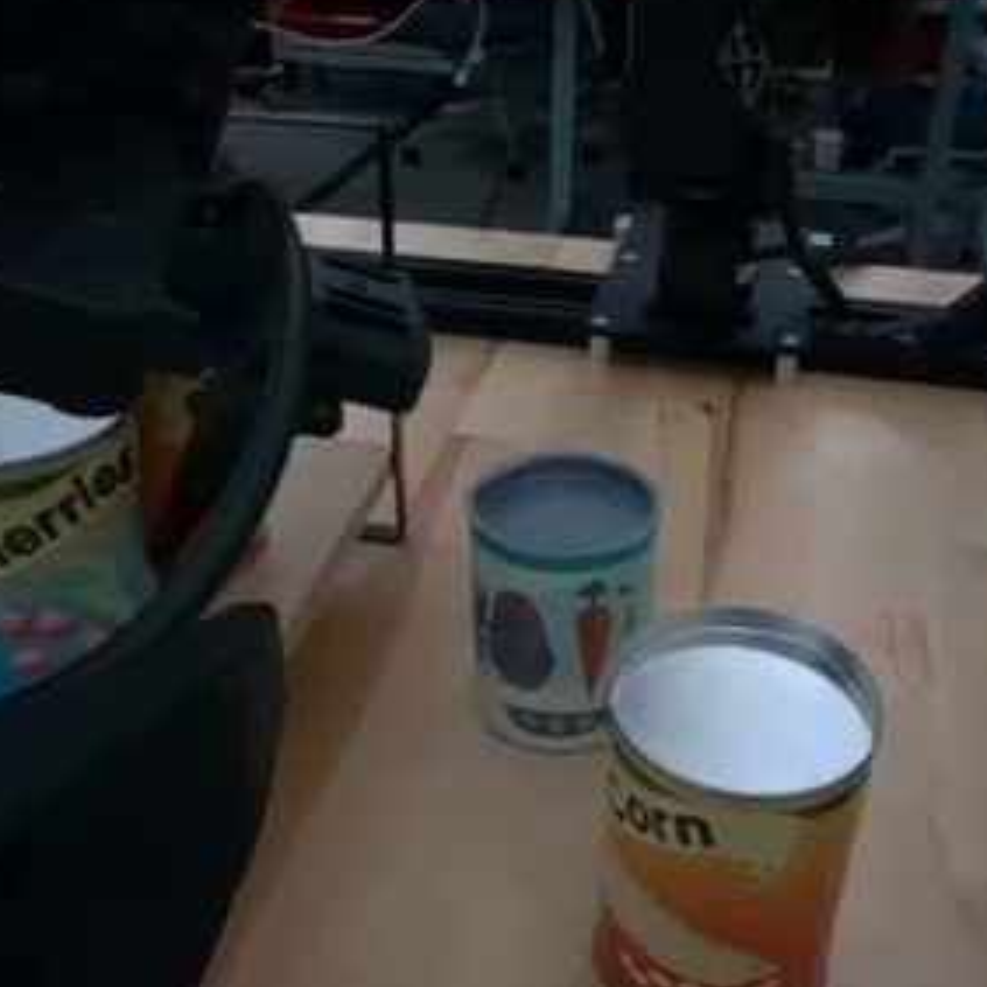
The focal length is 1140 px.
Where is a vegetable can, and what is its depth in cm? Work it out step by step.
Position in the image: (561, 596)
Opposite edges: (563, 453), (563, 750)
Span in pixels = 750 - 453 = 297 px
Real span: about 10.3 cm
Distance = focal length * real span / span in pixels = 1140 * 10.3 / 297 = 39.5 cm
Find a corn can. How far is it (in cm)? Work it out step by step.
Position in the image: (733, 834)
Opposite edges: (607, 800), (849, 856)
Span in pixels = sqrt((849 - 607)^2 + (856 - 800)^2) = 248 px
Real span: about 6.2 cm
Distance = focal length * real span / span in pixels = 1140 * 6.2 / 248 = 28.5 cm
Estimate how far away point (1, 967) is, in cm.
6.2
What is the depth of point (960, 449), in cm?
60.0
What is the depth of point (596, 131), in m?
3.582
